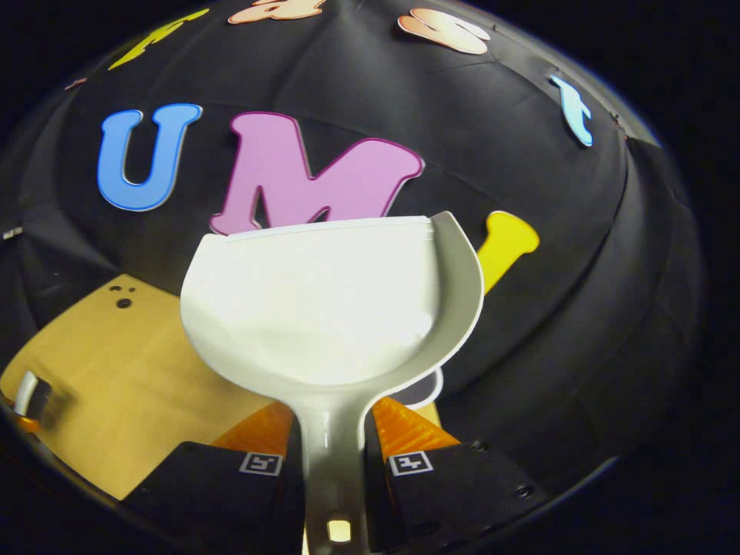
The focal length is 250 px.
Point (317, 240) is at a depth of 7.2 inches.
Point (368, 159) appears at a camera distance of 15.8 inches.
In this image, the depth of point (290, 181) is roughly 16.4 inches.
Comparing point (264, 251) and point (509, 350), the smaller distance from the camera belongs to point (264, 251).
